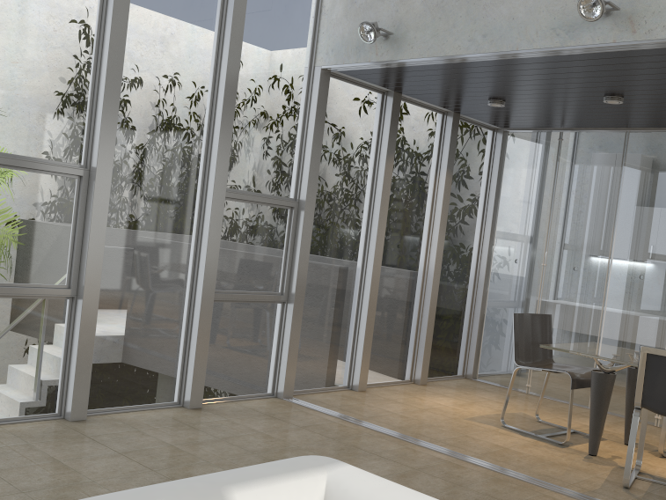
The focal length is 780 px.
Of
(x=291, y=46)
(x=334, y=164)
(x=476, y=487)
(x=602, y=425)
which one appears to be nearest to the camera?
(x=476, y=487)

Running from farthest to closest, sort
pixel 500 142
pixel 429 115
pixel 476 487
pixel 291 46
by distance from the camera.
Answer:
1. pixel 500 142
2. pixel 429 115
3. pixel 291 46
4. pixel 476 487

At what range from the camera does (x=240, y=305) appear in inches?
239

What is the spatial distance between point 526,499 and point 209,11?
389cm

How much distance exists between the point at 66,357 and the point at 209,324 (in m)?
1.05

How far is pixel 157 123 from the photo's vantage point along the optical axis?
5397 mm

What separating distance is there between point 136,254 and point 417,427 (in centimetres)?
243

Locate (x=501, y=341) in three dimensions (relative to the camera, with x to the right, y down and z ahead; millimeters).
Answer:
(1765, 956, 8107)

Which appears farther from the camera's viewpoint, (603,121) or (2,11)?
(603,121)

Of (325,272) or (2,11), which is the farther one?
(325,272)

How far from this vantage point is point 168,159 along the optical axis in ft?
18.0

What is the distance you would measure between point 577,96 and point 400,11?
159 cm

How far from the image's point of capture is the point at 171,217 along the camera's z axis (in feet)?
18.2

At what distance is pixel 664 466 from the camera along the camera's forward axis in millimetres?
5499

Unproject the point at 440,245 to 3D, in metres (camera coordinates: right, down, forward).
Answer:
(1.06, -0.05, 7.65)

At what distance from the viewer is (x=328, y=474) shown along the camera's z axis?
2244 millimetres

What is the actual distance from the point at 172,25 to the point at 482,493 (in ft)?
12.0

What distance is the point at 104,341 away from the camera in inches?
207

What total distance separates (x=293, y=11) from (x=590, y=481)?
408 centimetres

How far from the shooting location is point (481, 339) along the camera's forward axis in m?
8.30

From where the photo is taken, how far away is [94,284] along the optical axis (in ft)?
16.6

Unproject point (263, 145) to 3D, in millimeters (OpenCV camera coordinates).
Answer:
(-534, -804, 6076)
